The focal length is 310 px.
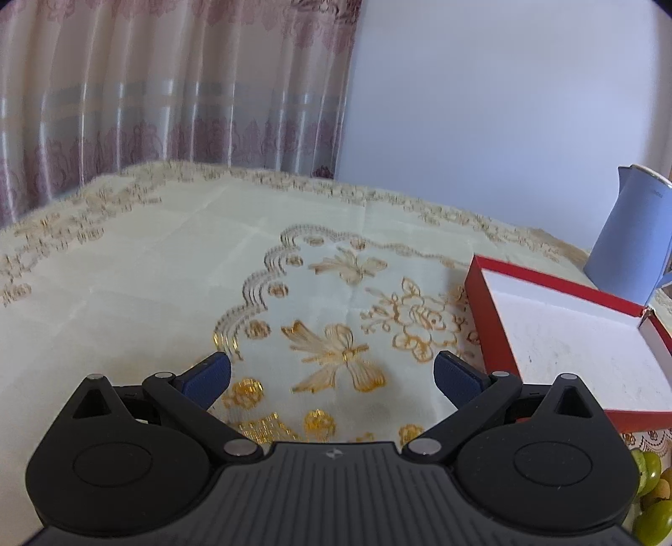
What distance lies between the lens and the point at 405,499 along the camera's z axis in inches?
1.79

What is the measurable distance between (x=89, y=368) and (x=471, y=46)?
125.5 centimetres

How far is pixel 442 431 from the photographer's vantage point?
0.066 metres

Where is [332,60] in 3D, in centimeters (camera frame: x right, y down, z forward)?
(-0.6, -86.4, 102.3)

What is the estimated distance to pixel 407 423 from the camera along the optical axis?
6.48 inches

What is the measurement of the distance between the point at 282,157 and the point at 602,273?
42.08 inches

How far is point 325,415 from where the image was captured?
163 mm

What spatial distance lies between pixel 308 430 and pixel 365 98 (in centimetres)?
124.1

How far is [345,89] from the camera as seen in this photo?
43.65 inches

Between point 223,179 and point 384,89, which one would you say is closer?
point 223,179

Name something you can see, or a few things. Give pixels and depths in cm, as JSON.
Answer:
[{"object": "curtain", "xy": [167, 92], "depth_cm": 59.6}]

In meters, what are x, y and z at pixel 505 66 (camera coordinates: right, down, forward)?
(0.583, -0.723, 0.766)

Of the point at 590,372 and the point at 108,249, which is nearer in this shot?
the point at 590,372

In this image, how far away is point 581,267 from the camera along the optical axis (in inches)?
17.80

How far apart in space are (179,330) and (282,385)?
3.29 inches

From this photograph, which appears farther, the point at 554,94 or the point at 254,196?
the point at 554,94

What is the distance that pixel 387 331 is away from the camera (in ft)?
0.767

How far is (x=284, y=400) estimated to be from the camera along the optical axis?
16.7 cm
